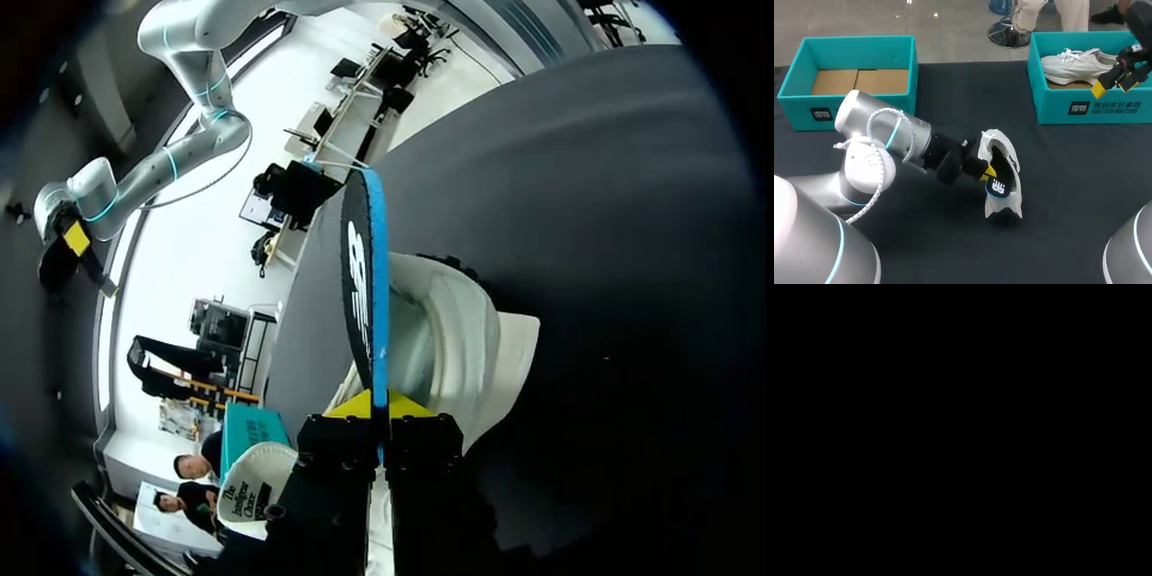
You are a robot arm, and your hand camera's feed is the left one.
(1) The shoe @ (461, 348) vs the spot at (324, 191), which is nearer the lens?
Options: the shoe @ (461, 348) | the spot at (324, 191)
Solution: the shoe @ (461, 348)
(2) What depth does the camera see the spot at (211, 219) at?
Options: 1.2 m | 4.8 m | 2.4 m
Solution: 2.4 m
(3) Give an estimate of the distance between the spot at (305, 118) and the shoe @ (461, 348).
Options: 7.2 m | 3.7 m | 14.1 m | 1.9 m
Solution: 3.7 m
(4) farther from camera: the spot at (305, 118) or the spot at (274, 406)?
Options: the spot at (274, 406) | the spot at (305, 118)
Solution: the spot at (305, 118)
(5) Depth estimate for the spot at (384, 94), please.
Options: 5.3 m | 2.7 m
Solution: 2.7 m
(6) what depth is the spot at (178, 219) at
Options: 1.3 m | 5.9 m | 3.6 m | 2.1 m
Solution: 2.1 m
